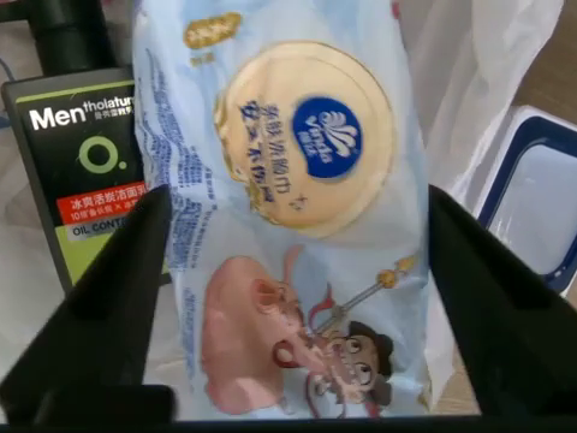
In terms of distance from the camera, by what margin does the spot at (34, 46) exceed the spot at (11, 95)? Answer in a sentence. The spot at (34, 46) is farther by 0.9 in.
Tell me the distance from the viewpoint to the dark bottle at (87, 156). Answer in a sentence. It's 5.7 in away.
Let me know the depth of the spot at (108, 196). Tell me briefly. 5.9 in from the camera.
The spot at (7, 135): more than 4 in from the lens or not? Yes.
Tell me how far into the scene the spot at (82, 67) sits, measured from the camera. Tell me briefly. Roughly 5.7 in.
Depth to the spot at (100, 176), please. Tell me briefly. Roughly 5.8 in from the viewpoint.
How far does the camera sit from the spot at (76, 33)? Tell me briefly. Roughly 5.6 in from the viewpoint.
